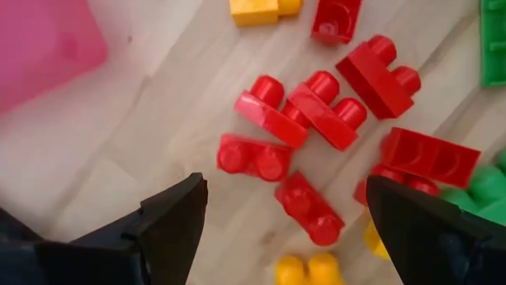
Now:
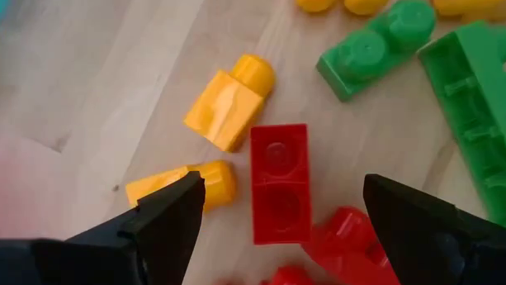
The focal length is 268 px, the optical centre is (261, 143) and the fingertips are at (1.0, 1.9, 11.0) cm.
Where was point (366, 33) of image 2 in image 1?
out of view
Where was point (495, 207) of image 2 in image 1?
[488, 67]
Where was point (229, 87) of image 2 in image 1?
out of view
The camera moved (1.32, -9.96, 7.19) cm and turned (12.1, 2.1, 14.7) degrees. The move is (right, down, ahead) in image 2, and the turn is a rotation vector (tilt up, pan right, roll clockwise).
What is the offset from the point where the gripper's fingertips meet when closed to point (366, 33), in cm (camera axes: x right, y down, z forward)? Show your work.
In image 1: out of view, so can't triangulate
Estimated depth ≈ 15.2 cm
Right of the camera = (x − centre x) × depth / focal length = (366 − 261) × 15.2 / 268 = 6.0 cm
Down from the camera = (y − centre y) × depth / focal length = (33 − 143) × 15.2 / 268 = -6.2 cm
Offset = (right, down, depth) − fingertips = (6.0, -6.2, 15.2) − (1.0, 1.9, 11.0) = (5.0, -8.1, 4.2) cm
Would the fingertips close on that exact spot? no
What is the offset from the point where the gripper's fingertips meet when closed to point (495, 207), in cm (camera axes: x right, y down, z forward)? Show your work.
In image 1: (488, 67)
Lens distortion: small
Corrected for the turn = (488, 67) rotated by (-12.1, -2.1, -14.7) degrees = (443, 77)
Shift in y = 77 − 207 = -130 px
Pixels from centre = 77 − 143 = -66 px
Depth = (focal length × move down − pixels from centre × move ahead) / shift = (268 × (-9.96) − (-66) × 7.19) / (-130) = (-2669.28 − (-474.54)) / (-130) = -2194.74 / (-130) = 16.9 cm
Right of the camera ≈ 15.0 cm
Down from the camera ≈ 4.1 cm
Offset = (right, down, depth) − fingertips = (15.0, 4.1, 16.9) − (1.0, 1.9, 11.0) = (14.0, 2.2, 5.9) cm
Would the fingertips close on that exact spot? no
